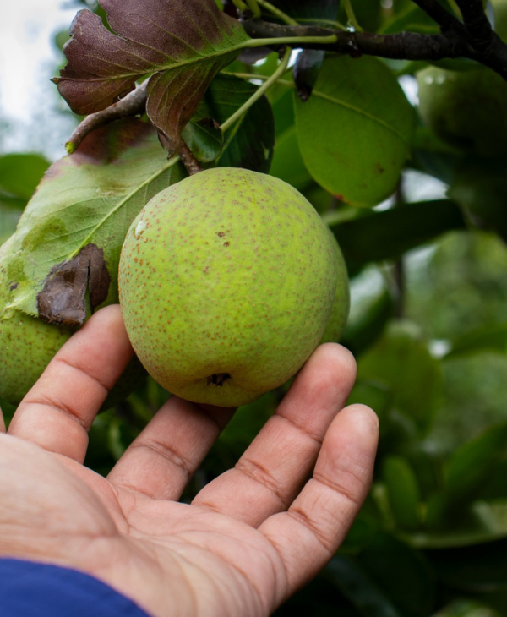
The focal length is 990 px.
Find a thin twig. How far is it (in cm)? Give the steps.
Pixel: (109, 116)
Endpoints: (65, 144), (145, 92)
Span in pixels = √((145 − 65)² + (144 − 92)²) = 95 px
Real span ≈ 3.1 cm
Depth = focal length × real span ÷ span in pixels = 990 × 3.1 ÷ 95 = 32.3 cm
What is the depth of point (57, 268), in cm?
31.1
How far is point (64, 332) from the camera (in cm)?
31.9
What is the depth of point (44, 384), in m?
0.32
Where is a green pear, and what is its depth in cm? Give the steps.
Pixel: (228, 286)
Endpoints: (189, 399), (265, 176)
Span in pixels = √((265 − 189)² + (399 − 176)²) = 236 px
Real span ≈ 6.8 cm
Depth = focal length × real span ÷ span in pixels = 990 × 6.8 ÷ 236 = 28.5 cm
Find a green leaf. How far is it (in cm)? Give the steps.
Pixel: (89, 205)
Endpoints: (11, 305), (155, 131)
Span in pixels = √((155 − 11)² + (305 − 131)²) = 226 px
Real span ≈ 7.3 cm
Depth = focal length × real span ÷ span in pixels = 990 × 7.3 ÷ 226 = 32.0 cm
